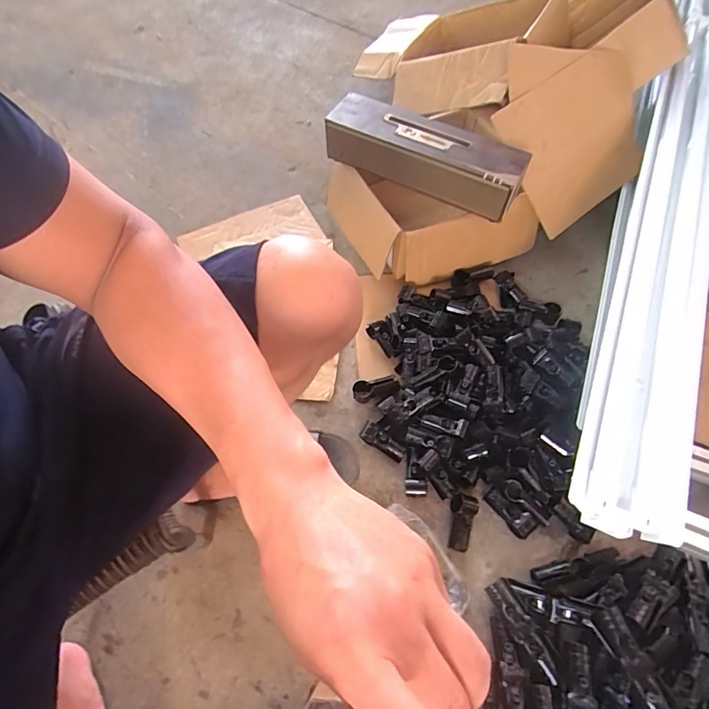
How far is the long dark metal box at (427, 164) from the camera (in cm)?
80.4
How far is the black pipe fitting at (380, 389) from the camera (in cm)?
75.9
